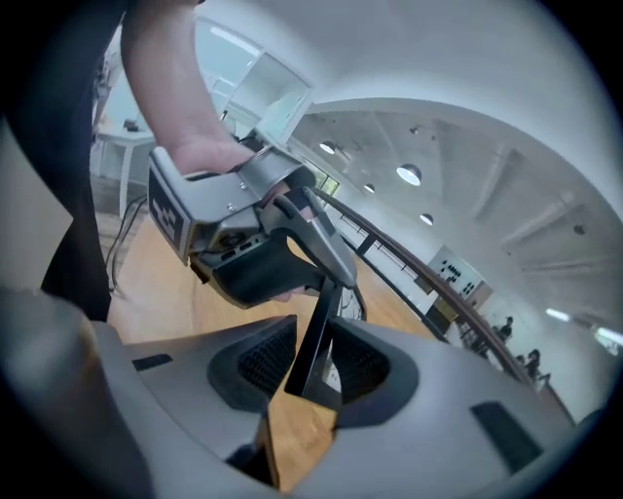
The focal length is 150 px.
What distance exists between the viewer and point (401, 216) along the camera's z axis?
17.161ft

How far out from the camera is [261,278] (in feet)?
0.421

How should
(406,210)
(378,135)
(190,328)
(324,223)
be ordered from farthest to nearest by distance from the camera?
1. (406,210)
2. (378,135)
3. (190,328)
4. (324,223)

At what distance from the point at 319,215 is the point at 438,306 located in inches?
224.33

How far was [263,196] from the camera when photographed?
0.368 ft

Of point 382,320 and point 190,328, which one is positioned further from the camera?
point 382,320

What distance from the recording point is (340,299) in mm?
129

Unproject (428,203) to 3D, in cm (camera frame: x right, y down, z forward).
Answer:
(397.9, -145.7, 424.9)

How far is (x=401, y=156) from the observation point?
3.426 metres

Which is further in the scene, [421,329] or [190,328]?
[421,329]

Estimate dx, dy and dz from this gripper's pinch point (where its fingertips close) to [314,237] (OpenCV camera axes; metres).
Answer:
(0.008, -0.060, 0.022)

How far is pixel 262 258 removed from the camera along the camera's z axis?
13.4 centimetres

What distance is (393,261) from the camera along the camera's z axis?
17.122 ft

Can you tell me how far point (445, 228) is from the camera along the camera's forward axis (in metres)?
4.110

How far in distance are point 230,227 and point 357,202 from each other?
6.622 m

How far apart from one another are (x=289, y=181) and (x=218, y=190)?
0.219 ft

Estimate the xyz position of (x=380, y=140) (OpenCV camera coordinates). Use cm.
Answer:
(181.6, -287.2, 335.2)

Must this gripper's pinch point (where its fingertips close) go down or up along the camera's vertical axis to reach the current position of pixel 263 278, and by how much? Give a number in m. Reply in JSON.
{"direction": "up", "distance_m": 0.023}

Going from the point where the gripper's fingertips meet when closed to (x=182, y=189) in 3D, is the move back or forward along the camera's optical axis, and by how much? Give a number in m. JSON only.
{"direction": "back", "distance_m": 0.034}

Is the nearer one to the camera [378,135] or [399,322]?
[399,322]

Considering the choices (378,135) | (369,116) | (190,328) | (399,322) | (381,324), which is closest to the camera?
(190,328)

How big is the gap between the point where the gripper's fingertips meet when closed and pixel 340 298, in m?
0.039

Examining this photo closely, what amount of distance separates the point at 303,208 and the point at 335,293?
81 millimetres

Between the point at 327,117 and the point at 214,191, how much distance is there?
4.899 m

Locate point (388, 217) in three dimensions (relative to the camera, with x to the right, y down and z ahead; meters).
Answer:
(3.015, -1.104, 5.512)

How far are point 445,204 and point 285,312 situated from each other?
5.765 metres

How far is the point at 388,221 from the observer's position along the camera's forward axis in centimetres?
550.2
